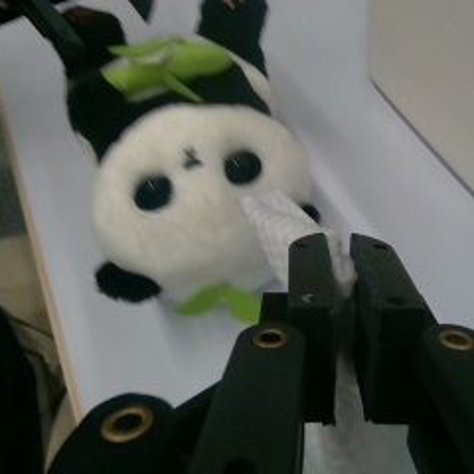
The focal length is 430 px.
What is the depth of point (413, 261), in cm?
30.6
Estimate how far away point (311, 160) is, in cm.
36.9
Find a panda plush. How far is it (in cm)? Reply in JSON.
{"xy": [176, 127], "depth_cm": 22.9}
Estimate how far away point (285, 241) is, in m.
0.118
